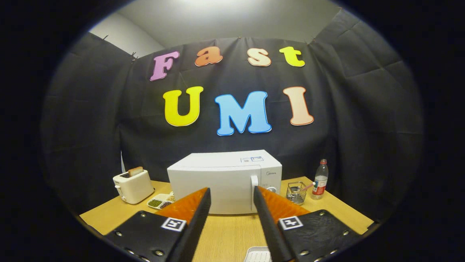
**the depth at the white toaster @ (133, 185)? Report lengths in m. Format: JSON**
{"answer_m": 0.448}

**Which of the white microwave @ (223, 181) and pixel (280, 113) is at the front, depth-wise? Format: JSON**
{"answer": "white microwave @ (223, 181)"}

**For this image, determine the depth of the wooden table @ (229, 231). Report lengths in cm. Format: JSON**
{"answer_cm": 31.9}

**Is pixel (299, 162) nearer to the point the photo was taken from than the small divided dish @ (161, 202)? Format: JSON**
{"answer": false}

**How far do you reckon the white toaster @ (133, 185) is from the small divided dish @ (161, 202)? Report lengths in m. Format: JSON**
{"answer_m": 0.167}

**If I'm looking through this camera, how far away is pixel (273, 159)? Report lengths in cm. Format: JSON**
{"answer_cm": 46.3}

